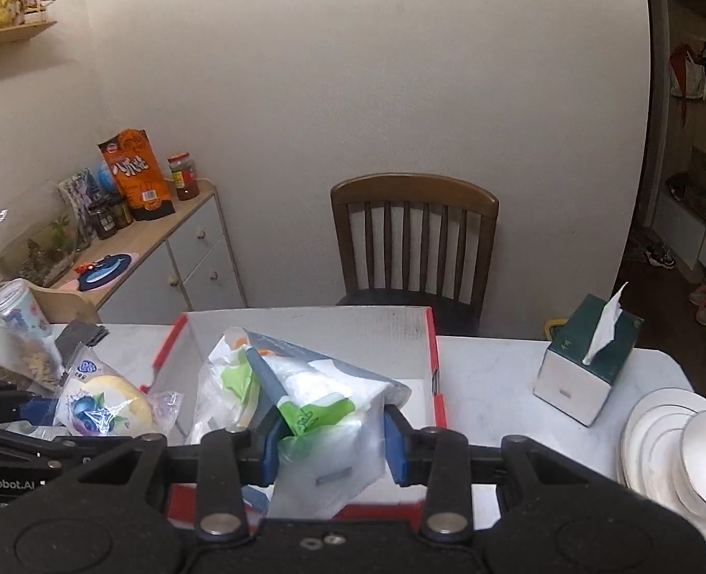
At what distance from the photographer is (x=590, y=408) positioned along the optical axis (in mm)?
346

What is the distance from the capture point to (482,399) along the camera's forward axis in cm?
41.3

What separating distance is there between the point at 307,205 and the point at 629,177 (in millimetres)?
985

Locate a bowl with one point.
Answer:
[689, 450]

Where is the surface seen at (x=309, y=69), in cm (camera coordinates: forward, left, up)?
(89.1, 10.5, 57.2)

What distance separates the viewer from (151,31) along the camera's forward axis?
32.66 inches

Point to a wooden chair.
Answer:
[423,189]

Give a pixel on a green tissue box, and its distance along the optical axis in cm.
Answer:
[587,363], 34.1 cm

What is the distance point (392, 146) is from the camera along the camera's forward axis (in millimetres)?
987

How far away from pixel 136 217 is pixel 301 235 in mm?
502

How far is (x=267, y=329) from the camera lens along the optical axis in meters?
0.42

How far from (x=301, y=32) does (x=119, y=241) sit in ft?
2.34

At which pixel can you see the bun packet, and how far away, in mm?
(106, 404), 182 mm

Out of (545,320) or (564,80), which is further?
(545,320)

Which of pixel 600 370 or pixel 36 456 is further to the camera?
pixel 600 370

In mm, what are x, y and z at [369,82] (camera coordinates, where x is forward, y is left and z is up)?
(895, -47, 531)

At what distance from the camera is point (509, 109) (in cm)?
87.7

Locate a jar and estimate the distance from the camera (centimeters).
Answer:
(28, 309), 53.3 centimeters

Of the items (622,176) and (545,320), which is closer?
(622,176)

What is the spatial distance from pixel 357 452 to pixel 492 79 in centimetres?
99.8

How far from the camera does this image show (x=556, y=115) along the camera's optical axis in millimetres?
857

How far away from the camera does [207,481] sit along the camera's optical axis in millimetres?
64
